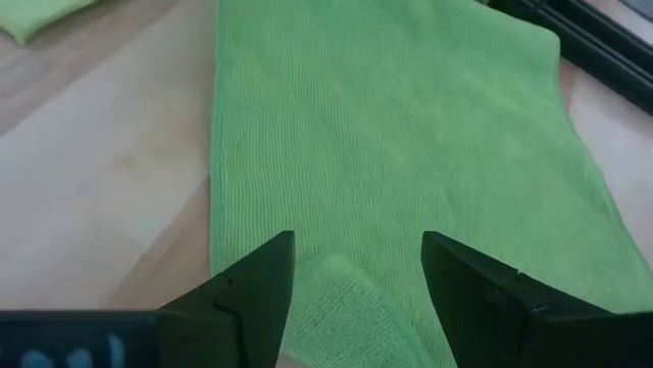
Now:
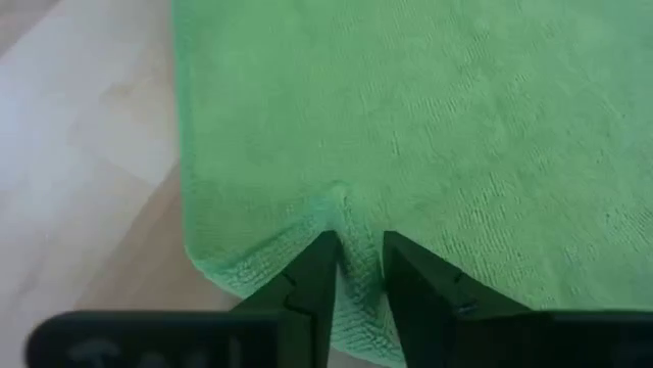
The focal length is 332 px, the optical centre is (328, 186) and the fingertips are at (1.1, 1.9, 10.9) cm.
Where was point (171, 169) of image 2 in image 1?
[161, 234]
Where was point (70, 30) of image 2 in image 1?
[82, 107]
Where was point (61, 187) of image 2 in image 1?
[59, 245]
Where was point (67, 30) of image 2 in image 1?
[79, 107]
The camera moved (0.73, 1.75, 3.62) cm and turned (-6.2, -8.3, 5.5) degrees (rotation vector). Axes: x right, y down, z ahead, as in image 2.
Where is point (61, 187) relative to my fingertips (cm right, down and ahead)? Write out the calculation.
In image 1: (59, 245)
Lens distortion: small
Without the rotation = (59, 245) rotated by (6.2, 8.3, -5.5) degrees = (138, 225)
Disparity in x = 138 - 61 = 77 px
Pixels from centre = 138 - 328 = -190 px
Depth = (focal length * move right - pixels from centre * move ahead) / disparity = (332 * 0.73 - (-190) * 3.62) / 77 = (242.36 - (-687.8)) / 77 = 930.16 / 77 = 12.1 cm
Right of the camera ~ -9.9 cm
Down from the camera ~ 0.1 cm
Offset = (right, down, depth) - fingertips = (-9.9, 0.1, 12.1) - (1.1, 1.9, 10.9) = (-11.0, -1.8, 1.2) cm
Between the fingers? no
